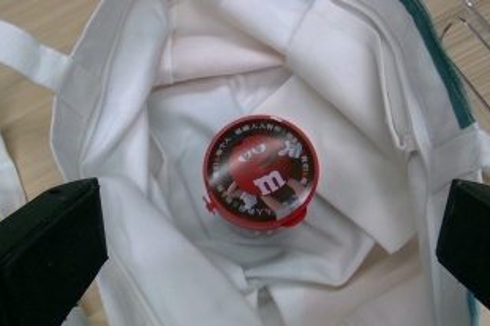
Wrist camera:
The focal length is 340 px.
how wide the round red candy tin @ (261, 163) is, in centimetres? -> Around 6 centimetres.
